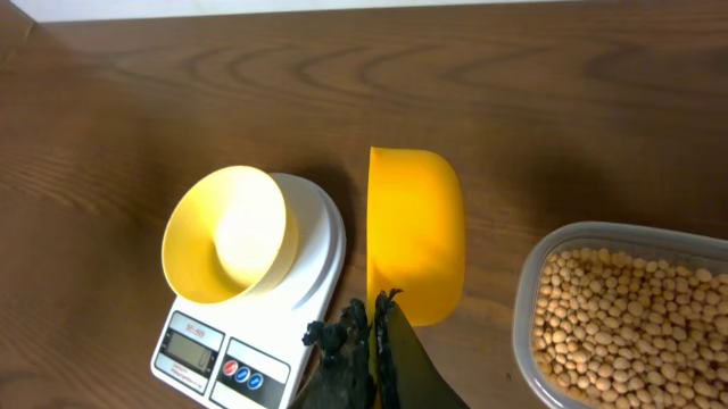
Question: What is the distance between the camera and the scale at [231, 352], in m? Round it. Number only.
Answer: 0.32

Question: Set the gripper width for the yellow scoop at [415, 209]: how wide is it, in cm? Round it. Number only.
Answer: 3

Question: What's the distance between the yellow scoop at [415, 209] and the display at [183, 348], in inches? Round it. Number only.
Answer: 13

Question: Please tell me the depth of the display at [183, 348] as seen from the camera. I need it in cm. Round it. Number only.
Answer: 34

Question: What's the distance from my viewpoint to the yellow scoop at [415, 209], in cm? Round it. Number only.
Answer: 11

